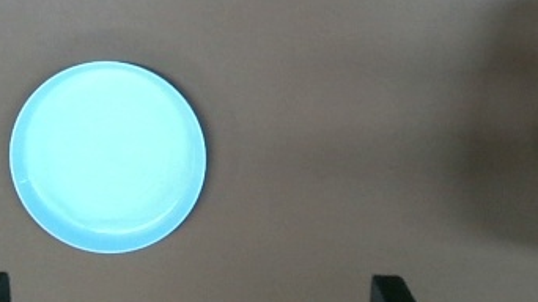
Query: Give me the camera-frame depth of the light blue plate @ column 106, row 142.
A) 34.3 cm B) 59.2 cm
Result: B
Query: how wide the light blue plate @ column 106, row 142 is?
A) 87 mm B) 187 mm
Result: B
